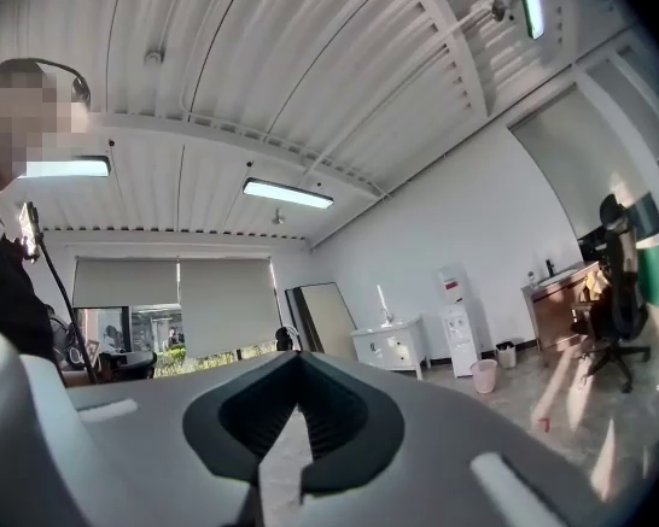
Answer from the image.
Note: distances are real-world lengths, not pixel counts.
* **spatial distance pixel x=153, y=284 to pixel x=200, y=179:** 6 feet
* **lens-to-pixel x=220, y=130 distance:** 4 feet
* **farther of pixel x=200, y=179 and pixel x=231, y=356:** Pixel x=231, y=356
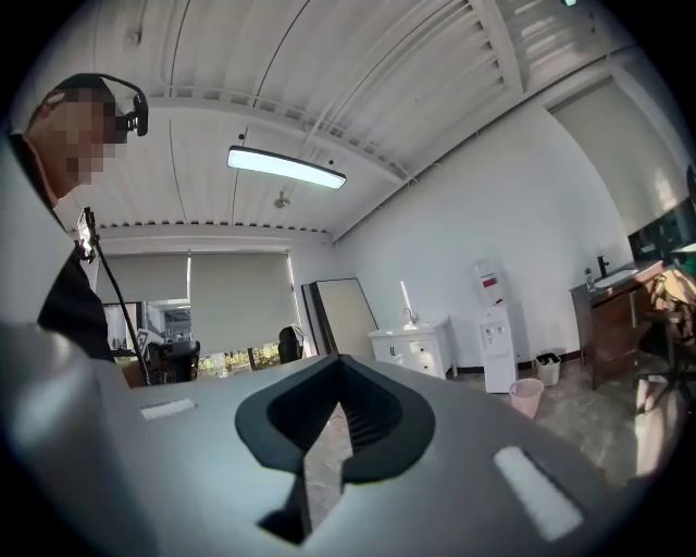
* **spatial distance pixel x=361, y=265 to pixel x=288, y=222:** 5 feet
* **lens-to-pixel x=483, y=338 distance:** 4 feet
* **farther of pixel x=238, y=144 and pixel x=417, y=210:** Pixel x=417, y=210
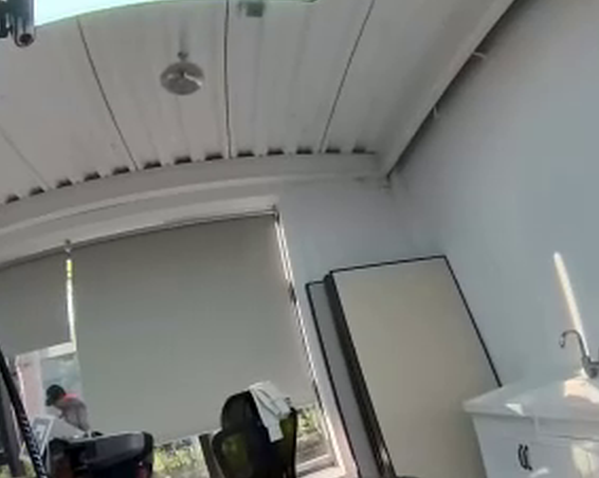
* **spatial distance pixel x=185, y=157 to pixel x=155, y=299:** 4 feet
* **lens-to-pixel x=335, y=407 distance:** 7 feet
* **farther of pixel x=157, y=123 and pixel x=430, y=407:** Pixel x=157, y=123
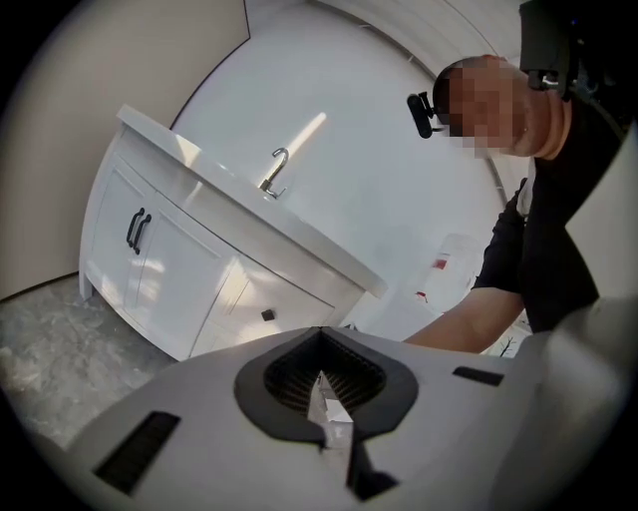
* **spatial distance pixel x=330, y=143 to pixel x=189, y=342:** 4 feet
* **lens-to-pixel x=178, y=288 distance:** 1 foot
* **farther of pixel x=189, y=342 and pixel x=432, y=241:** Pixel x=432, y=241
